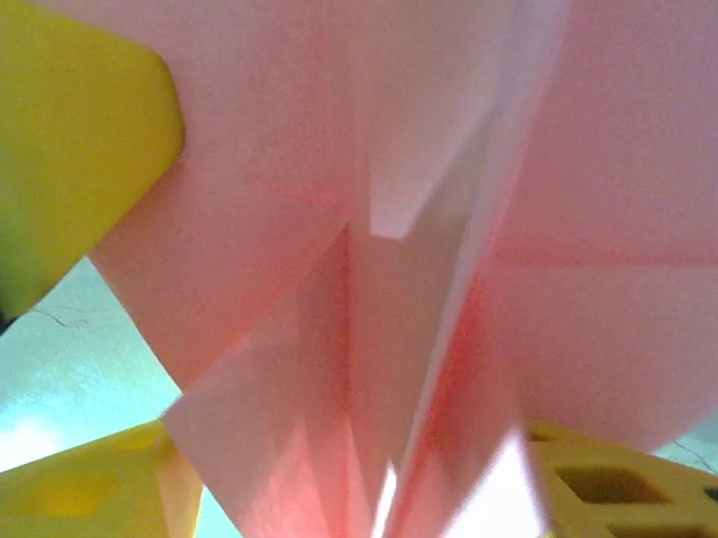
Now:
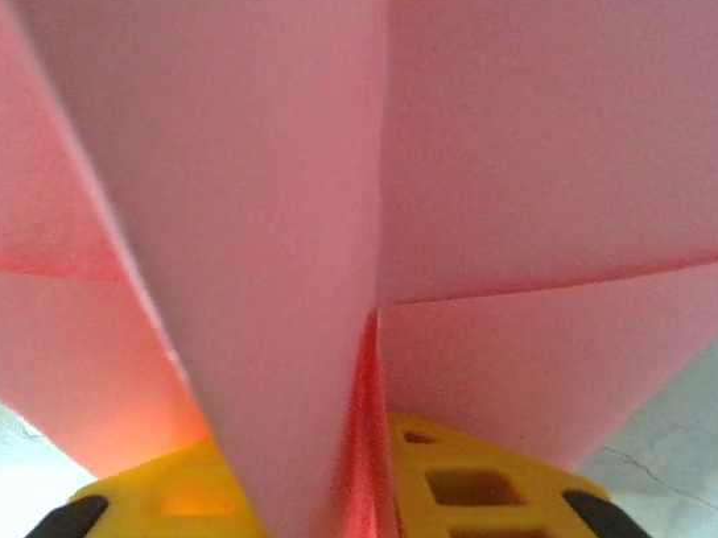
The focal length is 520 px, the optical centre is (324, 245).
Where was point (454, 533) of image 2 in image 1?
on the gripper
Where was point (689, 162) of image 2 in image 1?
out of view
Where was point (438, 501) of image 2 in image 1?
on the gripper
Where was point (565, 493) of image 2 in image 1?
on the gripper
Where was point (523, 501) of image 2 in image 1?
on the gripper
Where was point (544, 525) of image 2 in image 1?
on the gripper
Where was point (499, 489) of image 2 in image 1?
on the gripper
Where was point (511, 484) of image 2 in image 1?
on the gripper
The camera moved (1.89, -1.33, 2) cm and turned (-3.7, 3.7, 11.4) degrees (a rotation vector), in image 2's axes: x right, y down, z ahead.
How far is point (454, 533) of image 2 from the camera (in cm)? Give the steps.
Match in image 1: it moves with the camera, so can't triangulate
Depth by eye ≈ 5.8 cm
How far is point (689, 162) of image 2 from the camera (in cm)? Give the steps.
Match in image 1: out of view, so can't triangulate
Depth by eye ≈ 7.2 cm
